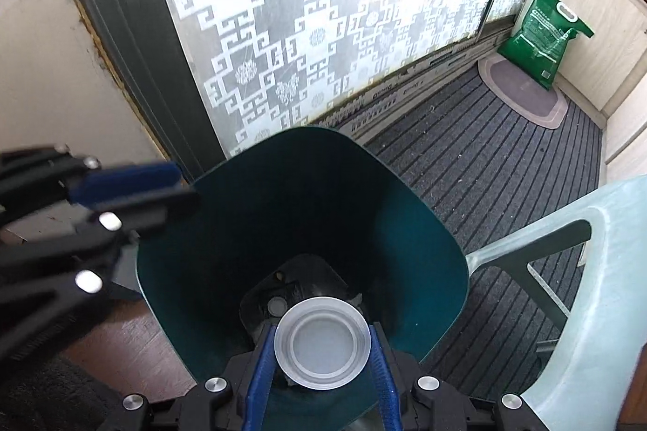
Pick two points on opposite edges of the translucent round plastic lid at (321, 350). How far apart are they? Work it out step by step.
Physical size: about 4.1 cm
Edges: (317, 390), (328, 296)
Size in the image = sqrt((328 - 317)^2 + (390 - 296)^2) = 95 px
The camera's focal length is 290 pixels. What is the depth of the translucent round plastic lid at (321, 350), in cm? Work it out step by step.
Depth = focal length * physical size / size in the image = 290 * 4.1 / 95 = 12.5 cm
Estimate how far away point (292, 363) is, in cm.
11.6
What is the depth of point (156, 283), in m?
0.21
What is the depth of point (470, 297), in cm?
48.6
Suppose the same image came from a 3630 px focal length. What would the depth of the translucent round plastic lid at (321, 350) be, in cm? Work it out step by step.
Depth = focal length * physical size / size in the image = 3630 * 4.1 / 95 = 156.7 cm
